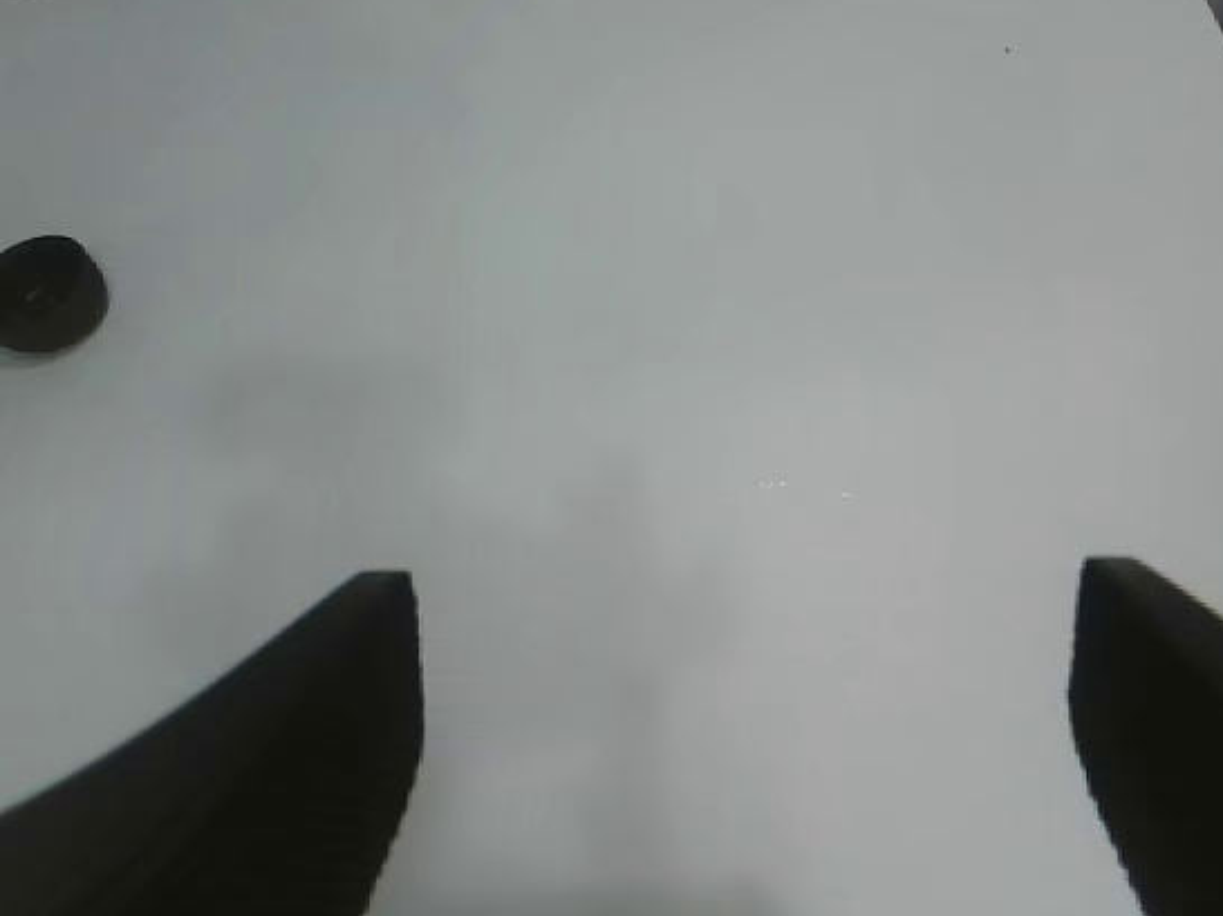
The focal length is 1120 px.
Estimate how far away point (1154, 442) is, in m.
0.388
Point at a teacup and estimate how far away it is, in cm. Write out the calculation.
Position in the image: (45, 292)
Opposite edges: (54, 236), (54, 354)
Apparent span = 354 − 236 = 118 px
Physical span ≈ 4.9 cm
Distance from the camera = focal length × physical span / apparent span = 1120 × 4.9 / 118 = 46.5 cm
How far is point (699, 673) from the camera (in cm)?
35.2
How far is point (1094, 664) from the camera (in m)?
0.092
